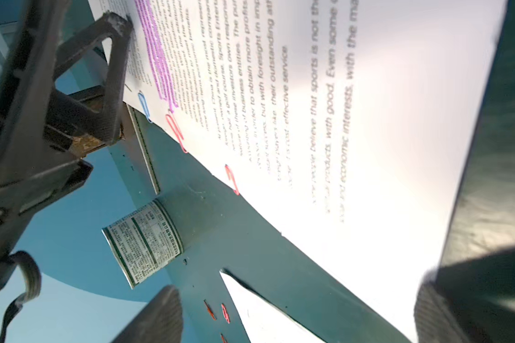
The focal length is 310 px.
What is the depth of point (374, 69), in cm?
7.6
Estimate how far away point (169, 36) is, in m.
0.159
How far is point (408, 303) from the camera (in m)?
0.100
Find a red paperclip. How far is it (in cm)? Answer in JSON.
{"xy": [171, 122], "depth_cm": 21.1}
